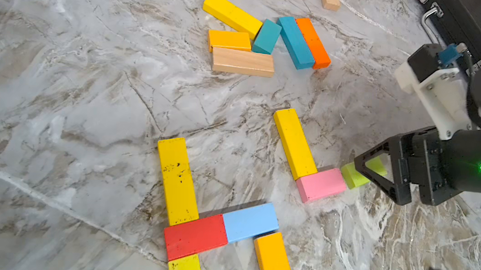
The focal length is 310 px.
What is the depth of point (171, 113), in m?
0.378
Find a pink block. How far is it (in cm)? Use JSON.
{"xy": [318, 185], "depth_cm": 38.4}
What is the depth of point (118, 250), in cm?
29.7
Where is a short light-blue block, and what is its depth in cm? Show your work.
Position in the image: (251, 221)
Edge pixels: (225, 228), (276, 215)
Span in pixels = √((276 − 225)² + (228 − 215)²) = 53 px
True span ≈ 5.9 cm
Depth = focal length × true span / span in pixels = 310 × 5.9 / 53 = 34.5 cm
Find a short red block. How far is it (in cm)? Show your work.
Position in the image: (193, 236)
Edge pixels: (166, 244), (224, 228)
Span in pixels = √((224 − 166)² + (244 − 228)²) = 60 px
True span ≈ 5.8 cm
Depth = focal length × true span / span in pixels = 310 × 5.8 / 60 = 30.0 cm
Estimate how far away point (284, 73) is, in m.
0.469
